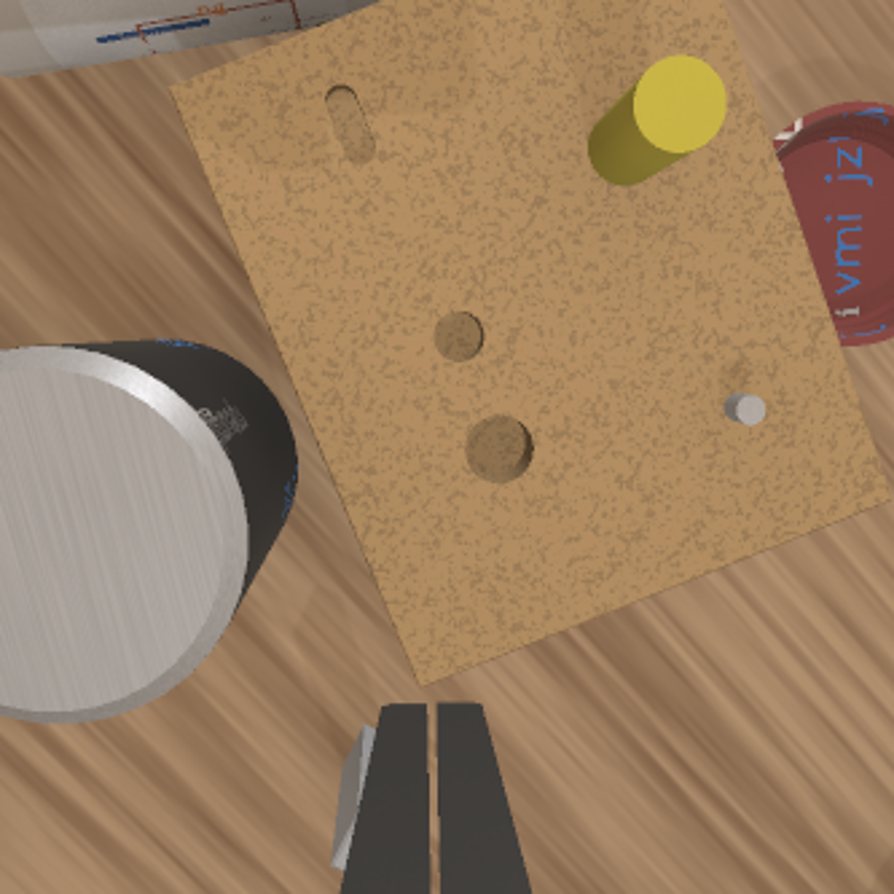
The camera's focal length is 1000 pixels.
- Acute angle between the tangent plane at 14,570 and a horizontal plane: 0°
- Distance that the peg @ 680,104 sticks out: 4 cm
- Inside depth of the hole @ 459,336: 1 cm
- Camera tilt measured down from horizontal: 83°
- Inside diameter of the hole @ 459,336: 1 cm
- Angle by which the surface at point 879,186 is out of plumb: 90°
